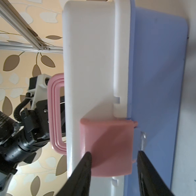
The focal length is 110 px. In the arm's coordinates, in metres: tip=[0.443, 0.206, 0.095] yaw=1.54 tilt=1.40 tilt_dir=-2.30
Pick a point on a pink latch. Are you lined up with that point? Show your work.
Pink latch: pixel (110, 145)
Going straight down, the gripper lands at: (112, 157)
Offset right in the image: about 0.000 m
Offset up in the image: about 0.009 m
Image right, in the arm's axes = (cos(yaw), sin(yaw)) = (cos(1.54), sin(1.54)) = (0.031, 1.000)
Image up, in the arm's axes = (-sin(yaw), cos(yaw)) = (-1.000, 0.031)
Move = offset right * image right + offset up * image up = 0.000 * (0.031, 1.000) + 0.009 * (-1.000, 0.031) = (-0.009, 0.000) m
Goal = tip + move = (0.443, 0.206) + (-0.009, 0.000) = (0.434, 0.206) m
Length of the move = sqrt((-0.009)^2 + 0.000^2) = 0.009 m
Lined up (within 0.02 m)? 0.009 < 0.02, so yes
